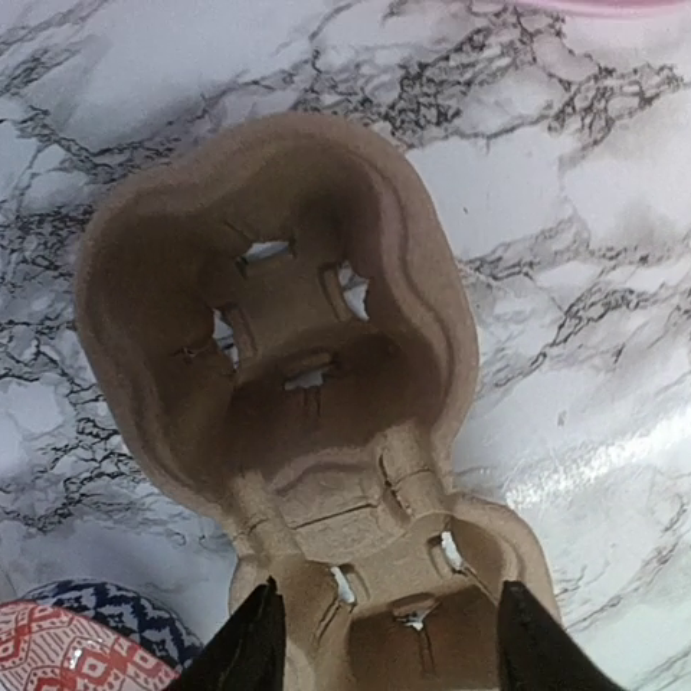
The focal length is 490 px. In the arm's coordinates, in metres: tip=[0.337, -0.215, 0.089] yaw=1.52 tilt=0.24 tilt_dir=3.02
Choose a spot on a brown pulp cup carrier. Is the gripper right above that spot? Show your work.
Brown pulp cup carrier: pixel (324, 478)
Where the gripper would land: (388, 521)
Gap right in the image ~ -0.018 m
Gap up in the image ~ 0.013 m
Image right, in the arm's axes = (cos(yaw), sin(yaw)) = (cos(1.52), sin(1.52)) = (0.051, 0.999)
Image up, in the arm's axes = (-sin(yaw), cos(yaw)) = (-0.999, 0.051)
Move = gap right * image right + gap up * image up = -0.018 * (0.051, 0.999) + 0.013 * (-0.999, 0.051) = (-0.014, -0.017) m
Goal = tip + move = (0.337, -0.215) + (-0.014, -0.017) = (0.323, -0.232) m
Distance to move = sqrt((-0.014)**2 + (-0.017)**2) = 0.022 m
Lined up (within 0.02 m)? 0.022 >= 0.02, so no
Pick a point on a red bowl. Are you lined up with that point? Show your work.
Red bowl: pixel (42, 647)
Where the gripper would land: (388, 521)
Gap right in the image ~ -0.167 m
Gap up in the image ~ -0.093 m
Image right, in the arm's axes = (cos(yaw), sin(yaw)) = (cos(1.52), sin(1.52)) = (0.051, 0.999)
Image up, in the arm's axes = (-sin(yaw), cos(yaw)) = (-0.999, 0.051)
Move = gap right * image right + gap up * image up = -0.167 * (0.051, 0.999) + (-0.093) * (-0.999, 0.051) = (0.084, -0.172) m
Goal = tip + move = (0.337, -0.215) + (0.084, -0.172) = (0.421, -0.387) m
Distance to move = sqrt(0.084**2 + (-0.172)**2) = 0.191 m
Lined up (within 0.02 m)? 0.191 >= 0.02, so no
